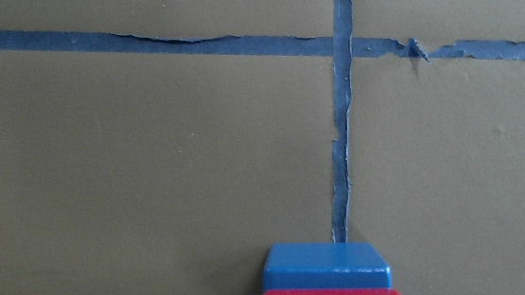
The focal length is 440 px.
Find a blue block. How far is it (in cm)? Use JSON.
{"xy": [352, 265], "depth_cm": 17.7}
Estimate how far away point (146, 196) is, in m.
0.218
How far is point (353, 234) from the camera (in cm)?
22.1
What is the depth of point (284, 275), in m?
0.169
